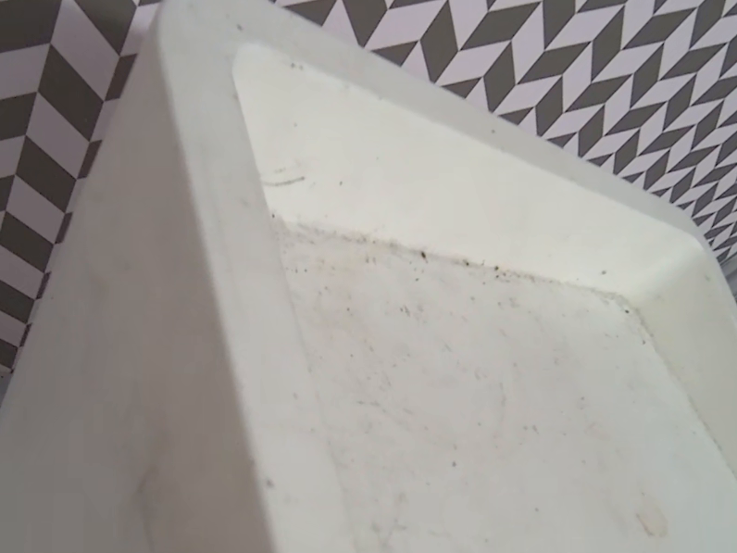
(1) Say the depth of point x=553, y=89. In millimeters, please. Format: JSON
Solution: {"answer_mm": 405}
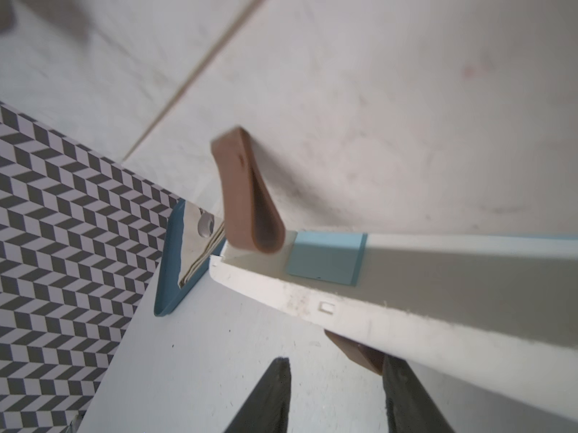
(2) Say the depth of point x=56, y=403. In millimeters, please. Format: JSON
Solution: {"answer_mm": 504}
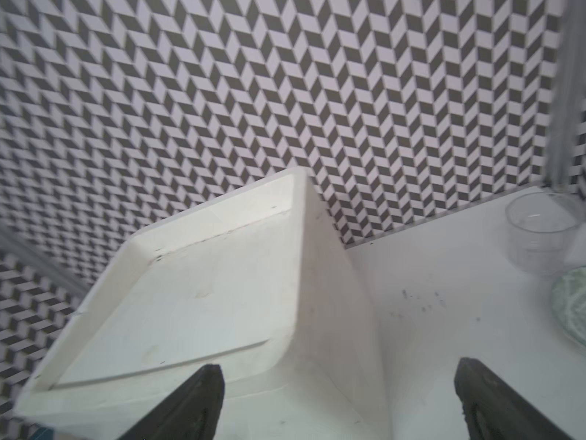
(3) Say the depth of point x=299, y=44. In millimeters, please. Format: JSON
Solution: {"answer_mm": 408}
